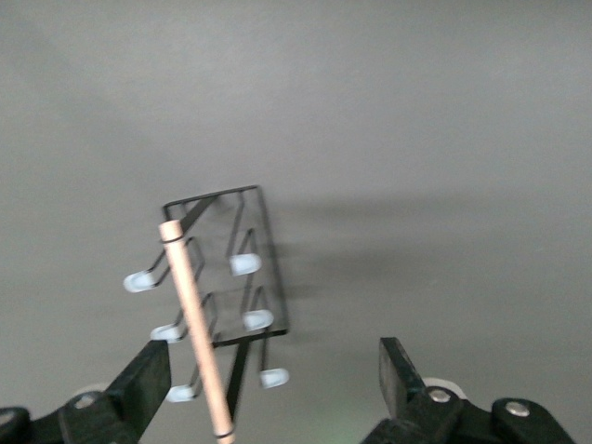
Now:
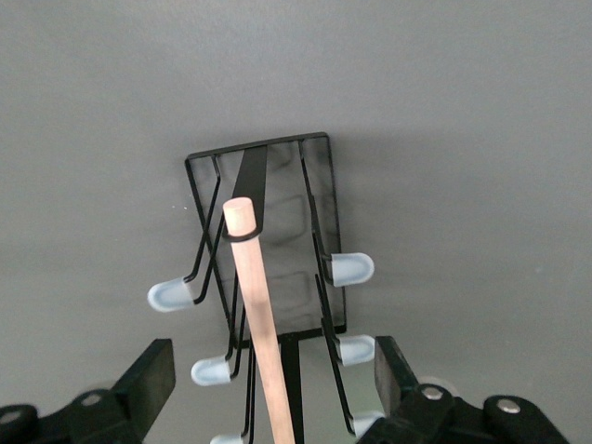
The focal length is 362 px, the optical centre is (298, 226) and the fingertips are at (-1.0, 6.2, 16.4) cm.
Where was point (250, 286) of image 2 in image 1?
[184, 281]
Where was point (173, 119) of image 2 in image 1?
[155, 180]
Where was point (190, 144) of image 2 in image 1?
[167, 196]
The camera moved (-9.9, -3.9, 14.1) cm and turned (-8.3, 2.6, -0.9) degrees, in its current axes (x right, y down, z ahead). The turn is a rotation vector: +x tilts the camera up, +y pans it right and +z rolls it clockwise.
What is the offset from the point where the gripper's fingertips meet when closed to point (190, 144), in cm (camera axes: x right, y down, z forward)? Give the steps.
Match in image 1: (167, 196)
Lens distortion: small
With the camera's turn undone = (167, 196) rotated by (8.3, -2.6, 0.9) degrees = (146, 139)
Shift in x = 146 − 190 = -44 px
Pixels from centre = 146 − 298 = -152 px
Depth = (focal length × move right − pixels from centre × move ahead) / shift = (362 × (-9.9) − (-152) × 14.1) / (-44) = (-3583.8 − (-2143.2)) / (-44) = -1440.6 / (-44) = 32.7 cm
Right of the camera = (x − centre x) × depth / focal length = (190 − 298) × 32.7 / 362 = -9.8 cm
Down from the camera = (y − centre y) × depth / focal length = (144 − 226) × 32.7 / 362 = -7.4 cm
Offset = (right, down, depth) − fingertips = (-9.8, -7.4, 32.7) − (-1.0, 6.2, 16.4) = (-8.8, -13.6, 16.3) cm
Would closing now pinch that exact spot? no
